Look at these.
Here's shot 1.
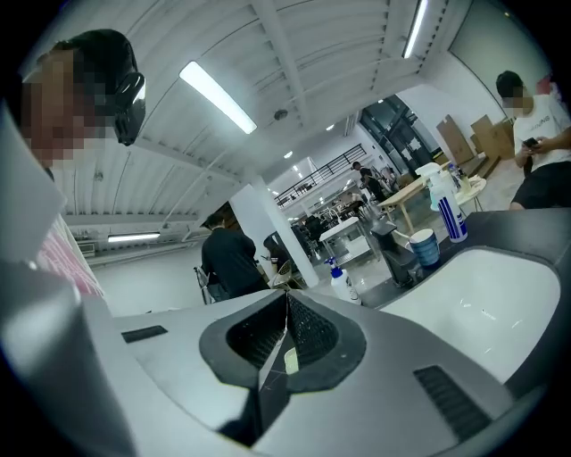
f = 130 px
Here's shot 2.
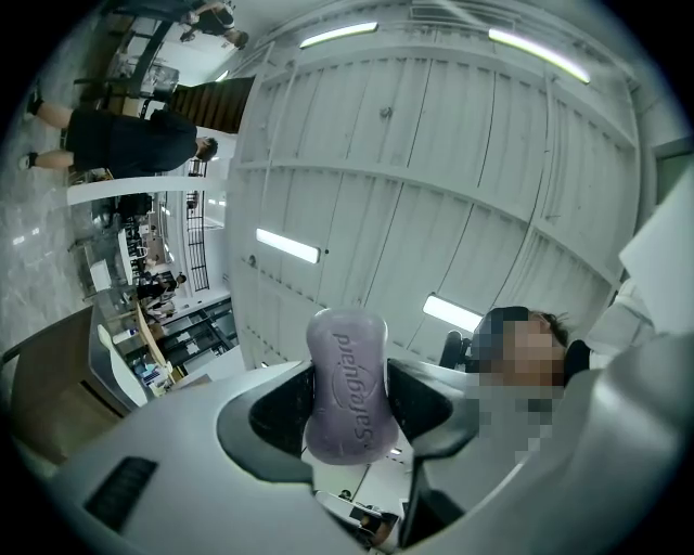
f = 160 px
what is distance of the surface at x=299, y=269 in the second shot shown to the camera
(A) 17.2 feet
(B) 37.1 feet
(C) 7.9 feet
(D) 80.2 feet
(C) 7.9 feet
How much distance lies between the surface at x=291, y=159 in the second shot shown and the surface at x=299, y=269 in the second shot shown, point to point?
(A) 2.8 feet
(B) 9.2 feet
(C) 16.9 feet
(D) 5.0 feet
(D) 5.0 feet
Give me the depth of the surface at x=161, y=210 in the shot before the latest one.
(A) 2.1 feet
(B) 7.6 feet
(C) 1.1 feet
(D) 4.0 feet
(B) 7.6 feet
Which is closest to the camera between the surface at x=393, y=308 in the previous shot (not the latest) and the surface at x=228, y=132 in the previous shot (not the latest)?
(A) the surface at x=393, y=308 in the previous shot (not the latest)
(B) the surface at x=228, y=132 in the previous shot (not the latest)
(A) the surface at x=393, y=308 in the previous shot (not the latest)
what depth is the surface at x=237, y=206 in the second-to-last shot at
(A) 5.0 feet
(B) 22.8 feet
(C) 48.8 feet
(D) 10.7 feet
(D) 10.7 feet
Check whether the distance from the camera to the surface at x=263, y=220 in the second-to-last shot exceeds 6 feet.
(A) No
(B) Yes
(B) Yes
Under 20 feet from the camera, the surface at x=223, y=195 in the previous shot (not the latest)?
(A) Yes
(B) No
(A) Yes
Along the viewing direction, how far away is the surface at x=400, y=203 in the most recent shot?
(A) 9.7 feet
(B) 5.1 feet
(B) 5.1 feet
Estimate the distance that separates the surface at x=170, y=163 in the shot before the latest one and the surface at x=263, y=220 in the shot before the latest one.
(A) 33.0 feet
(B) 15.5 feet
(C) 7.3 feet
(C) 7.3 feet
